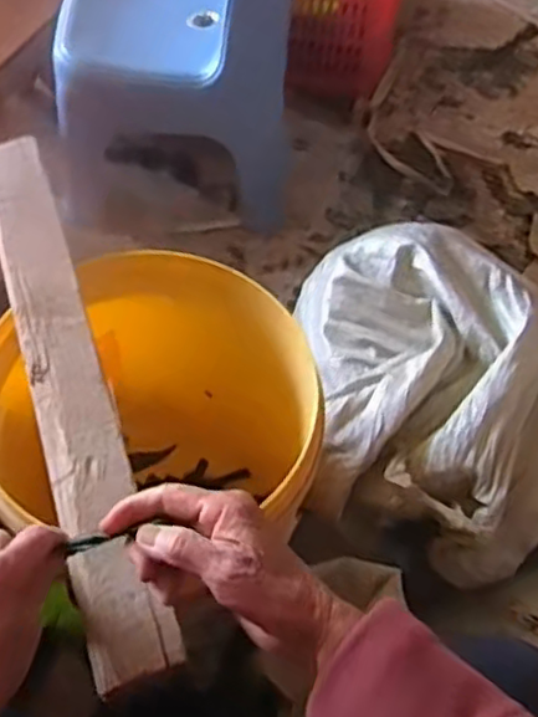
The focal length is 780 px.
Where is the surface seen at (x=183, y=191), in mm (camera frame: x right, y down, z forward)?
(-154, -298, 1388)

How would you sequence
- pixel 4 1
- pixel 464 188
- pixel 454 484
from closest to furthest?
pixel 454 484, pixel 4 1, pixel 464 188

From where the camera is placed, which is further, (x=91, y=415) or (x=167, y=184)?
(x=167, y=184)

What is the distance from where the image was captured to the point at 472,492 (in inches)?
33.80

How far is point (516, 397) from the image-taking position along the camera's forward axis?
891 millimetres

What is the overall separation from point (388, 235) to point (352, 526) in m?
0.382

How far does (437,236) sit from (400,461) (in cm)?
36.5

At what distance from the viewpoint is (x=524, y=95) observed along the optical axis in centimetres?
157.9

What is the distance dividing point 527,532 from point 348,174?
2.300 feet

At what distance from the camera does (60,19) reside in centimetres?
113.7

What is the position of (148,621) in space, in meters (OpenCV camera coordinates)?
(-0.082, 0.178, 0.531)

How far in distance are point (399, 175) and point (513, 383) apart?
1.935 feet

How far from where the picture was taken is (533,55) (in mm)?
1621

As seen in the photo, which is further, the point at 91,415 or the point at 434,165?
the point at 434,165

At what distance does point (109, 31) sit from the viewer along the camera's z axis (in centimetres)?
112.1

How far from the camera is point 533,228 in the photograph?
4.491 ft

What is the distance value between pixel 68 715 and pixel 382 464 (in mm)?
407

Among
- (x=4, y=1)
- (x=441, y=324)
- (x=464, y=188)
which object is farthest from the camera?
(x=464, y=188)

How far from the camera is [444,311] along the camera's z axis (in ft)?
3.293

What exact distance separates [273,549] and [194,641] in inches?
15.00

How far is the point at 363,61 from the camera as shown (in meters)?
1.471

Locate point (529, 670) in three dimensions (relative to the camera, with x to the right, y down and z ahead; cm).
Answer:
(18.3, 22.0, 57.9)

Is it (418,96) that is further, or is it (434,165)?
(418,96)
